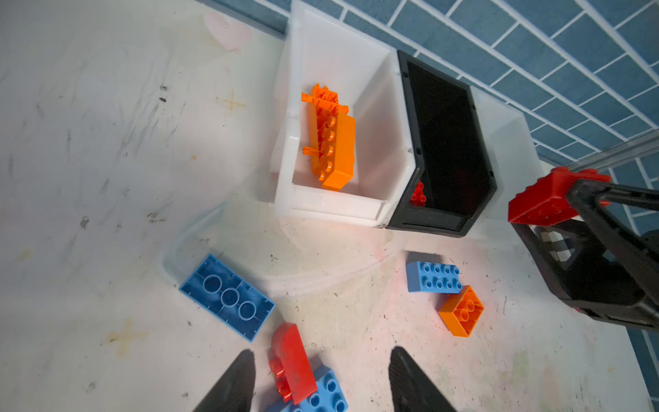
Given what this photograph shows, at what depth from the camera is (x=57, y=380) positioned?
0.141 metres

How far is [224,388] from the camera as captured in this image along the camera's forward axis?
71mm

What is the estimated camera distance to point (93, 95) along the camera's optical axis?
196mm

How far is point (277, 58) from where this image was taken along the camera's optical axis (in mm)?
290

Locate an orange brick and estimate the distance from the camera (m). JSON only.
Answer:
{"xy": [462, 312], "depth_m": 0.271}

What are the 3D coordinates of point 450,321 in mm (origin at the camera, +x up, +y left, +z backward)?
(-108, -148, -264)

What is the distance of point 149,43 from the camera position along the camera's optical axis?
22.9cm

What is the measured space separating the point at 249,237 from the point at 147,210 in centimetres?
8.3

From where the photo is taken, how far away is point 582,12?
0.297m

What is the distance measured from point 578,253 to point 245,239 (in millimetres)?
279

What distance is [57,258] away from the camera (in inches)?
6.20

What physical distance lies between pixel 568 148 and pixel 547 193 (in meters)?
0.585

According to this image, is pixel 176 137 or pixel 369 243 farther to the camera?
pixel 369 243

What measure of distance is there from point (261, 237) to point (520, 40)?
43.9 centimetres

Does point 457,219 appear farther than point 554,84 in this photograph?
No

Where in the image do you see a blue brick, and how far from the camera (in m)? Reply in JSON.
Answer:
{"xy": [433, 277], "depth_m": 0.266}

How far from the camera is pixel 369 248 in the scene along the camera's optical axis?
0.865ft

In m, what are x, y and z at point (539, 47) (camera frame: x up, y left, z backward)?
(0.237, -0.317, -0.337)

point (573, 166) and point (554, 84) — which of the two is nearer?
point (554, 84)

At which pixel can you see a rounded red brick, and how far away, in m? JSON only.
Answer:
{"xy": [290, 359], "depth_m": 0.174}
